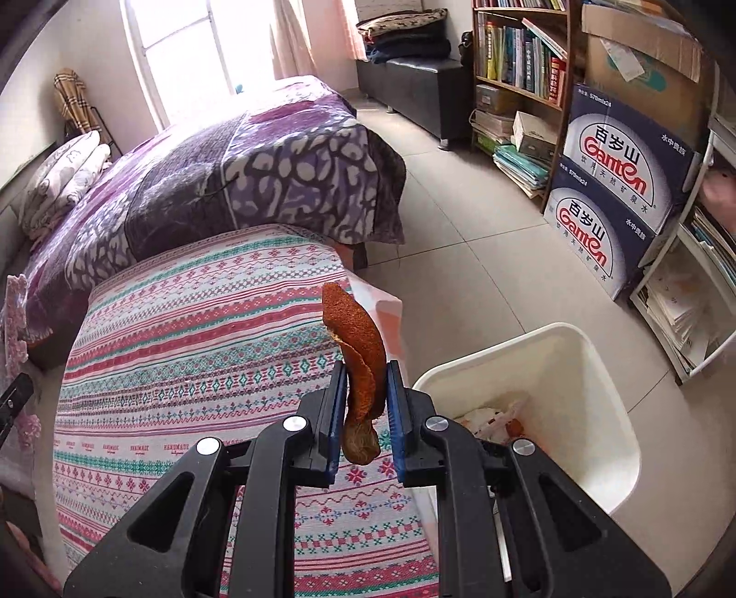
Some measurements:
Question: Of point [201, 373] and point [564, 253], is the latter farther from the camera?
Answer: yes

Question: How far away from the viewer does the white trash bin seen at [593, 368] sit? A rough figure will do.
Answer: approximately 0.23 meters

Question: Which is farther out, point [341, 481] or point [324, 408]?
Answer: point [341, 481]

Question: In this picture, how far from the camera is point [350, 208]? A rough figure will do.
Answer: approximately 0.47 meters

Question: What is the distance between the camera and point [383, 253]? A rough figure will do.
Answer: approximately 0.74 meters

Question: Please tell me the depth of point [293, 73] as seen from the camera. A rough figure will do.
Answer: approximately 1.64 meters

